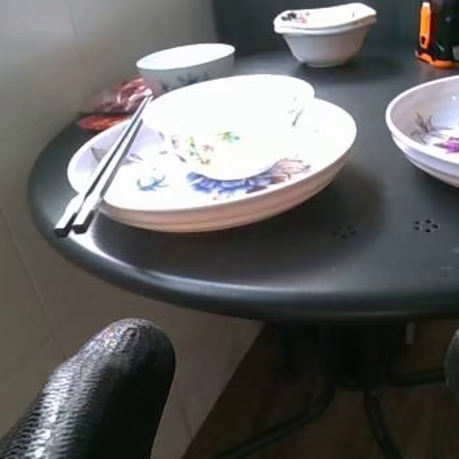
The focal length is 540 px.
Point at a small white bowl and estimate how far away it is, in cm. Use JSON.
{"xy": [210, 66], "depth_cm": 56.2}
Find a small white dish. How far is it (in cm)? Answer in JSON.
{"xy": [154, 195], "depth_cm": 41.4}
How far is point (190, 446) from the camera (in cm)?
106.8
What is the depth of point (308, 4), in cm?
85.0
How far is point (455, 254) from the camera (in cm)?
31.7
